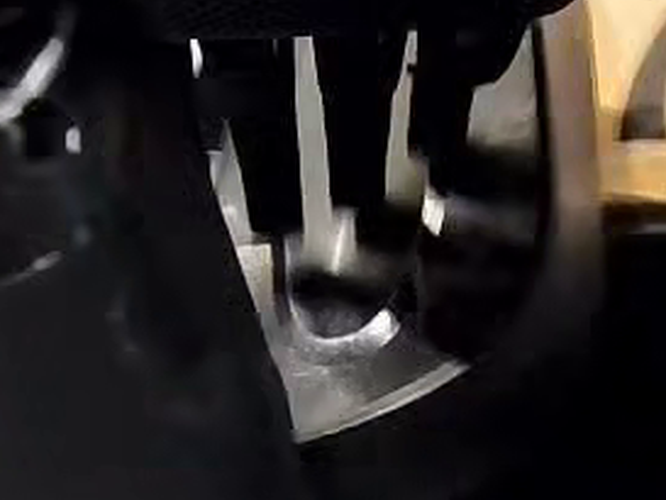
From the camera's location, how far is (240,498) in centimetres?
7.1

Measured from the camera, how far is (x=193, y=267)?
0.206ft

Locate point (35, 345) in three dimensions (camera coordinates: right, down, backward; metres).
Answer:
(-0.023, 0.007, -0.056)

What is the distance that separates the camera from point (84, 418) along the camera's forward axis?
0.060 m

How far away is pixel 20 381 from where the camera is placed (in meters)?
0.057

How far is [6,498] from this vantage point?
63 mm

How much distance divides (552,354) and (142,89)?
0.072 m

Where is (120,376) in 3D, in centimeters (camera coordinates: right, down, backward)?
(-1.8, 1.1, -6.0)

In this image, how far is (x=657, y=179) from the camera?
166 mm

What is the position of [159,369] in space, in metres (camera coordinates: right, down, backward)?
(-0.015, 0.010, -0.061)

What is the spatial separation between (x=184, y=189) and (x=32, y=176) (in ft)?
0.044

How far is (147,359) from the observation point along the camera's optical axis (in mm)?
60

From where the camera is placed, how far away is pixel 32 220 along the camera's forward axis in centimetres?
5.3

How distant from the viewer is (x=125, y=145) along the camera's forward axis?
0.057 m
